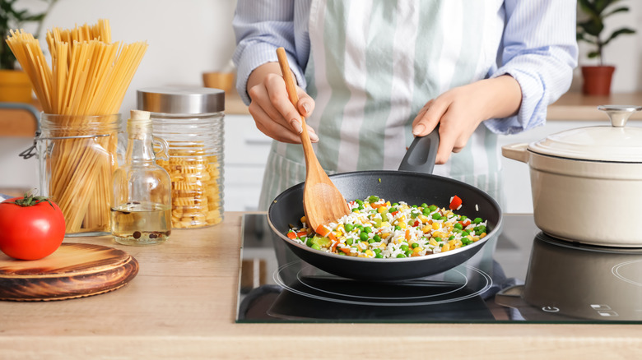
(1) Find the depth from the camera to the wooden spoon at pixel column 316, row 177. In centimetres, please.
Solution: 120cm
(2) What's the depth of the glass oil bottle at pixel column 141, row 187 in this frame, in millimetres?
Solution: 1218mm
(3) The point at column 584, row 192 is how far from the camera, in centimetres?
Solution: 118cm
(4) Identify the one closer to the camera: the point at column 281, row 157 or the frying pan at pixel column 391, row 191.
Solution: the frying pan at pixel column 391, row 191
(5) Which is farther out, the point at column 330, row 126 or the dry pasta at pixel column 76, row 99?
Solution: the point at column 330, row 126
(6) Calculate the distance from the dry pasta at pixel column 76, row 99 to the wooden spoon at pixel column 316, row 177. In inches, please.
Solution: 12in
